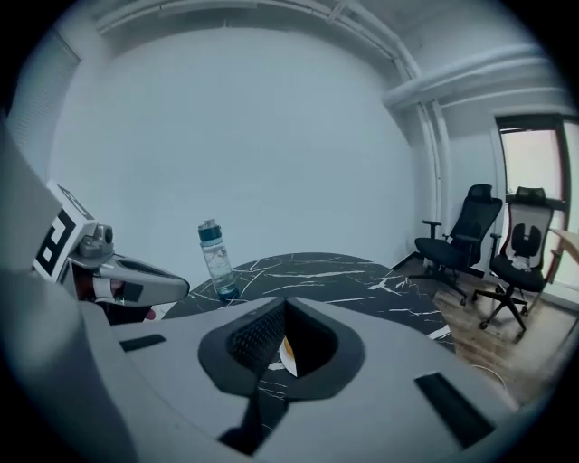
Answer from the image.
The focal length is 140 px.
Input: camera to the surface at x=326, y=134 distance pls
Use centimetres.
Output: approximately 84.2 centimetres
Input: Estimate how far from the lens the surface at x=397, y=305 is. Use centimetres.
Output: approximately 26.5 centimetres
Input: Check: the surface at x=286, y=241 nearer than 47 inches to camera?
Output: yes
